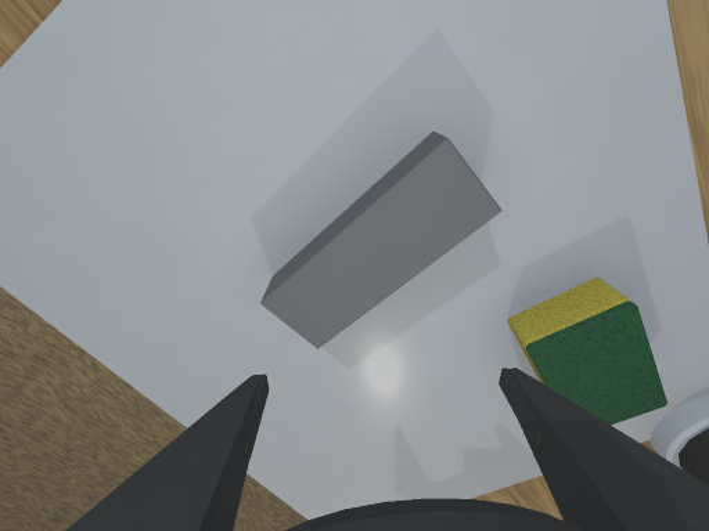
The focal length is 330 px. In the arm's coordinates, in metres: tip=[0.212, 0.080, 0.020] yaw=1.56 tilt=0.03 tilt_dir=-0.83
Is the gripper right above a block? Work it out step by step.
Block: pixel (381, 241)
Where the gripper would land: (373, 267)
Offset right in the image: about 0.005 m
Offset up in the image: about 0.016 m
Image right, in the arm's axes = (cos(yaw), sin(yaw)) = (cos(1.56), sin(1.56)) = (0.011, 1.000)
Image up, in the arm's axes = (-sin(yaw), cos(yaw)) = (-1.000, 0.011)
Move = offset right * image right + offset up * image up = 0.005 * (0.011, 1.000) + 0.016 * (-1.000, 0.011) = (-0.016, 0.005) m
New position = tip + move = (0.212, 0.080) + (-0.016, 0.005) = (0.196, 0.085) m
Distance to move = sqrt((-0.016)^2 + 0.005^2) = 0.017 m
Lined up (within 0.02 m)? 0.017 < 0.02, so yes
